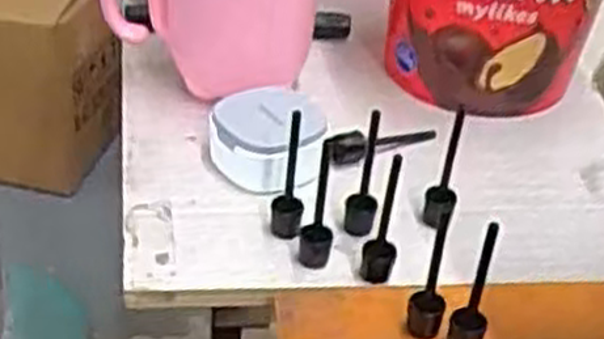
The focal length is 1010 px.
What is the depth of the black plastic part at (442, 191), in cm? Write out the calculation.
Edge pixels: (464, 110), (426, 226)
Actual size: about 5.6 cm
Size in the image = sqrt((464 - 426)^2 + (226 - 110)^2) = 122 px
Distance from the camera = focal length * actual size / size in the image = 1010 * 5.6 / 122 = 46.4 cm
